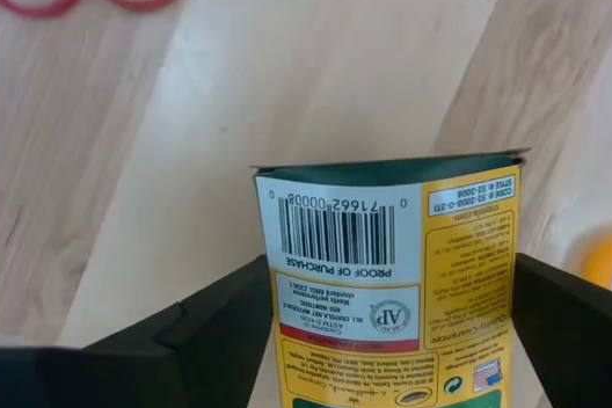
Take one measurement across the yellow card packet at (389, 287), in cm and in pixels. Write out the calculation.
True span ≈ 6.1 cm
Opposite edges: (272, 296), (513, 279)
Apparent span = √((513 − 272)² + (296 − 279)²) = 242 px
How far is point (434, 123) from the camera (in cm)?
12.7
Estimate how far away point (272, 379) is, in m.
0.133
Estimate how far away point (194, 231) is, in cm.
11.9
